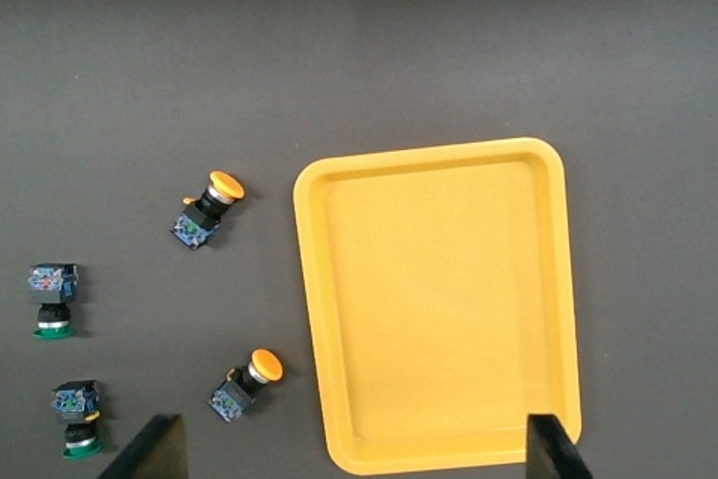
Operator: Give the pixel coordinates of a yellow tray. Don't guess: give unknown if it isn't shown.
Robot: (x=439, y=302)
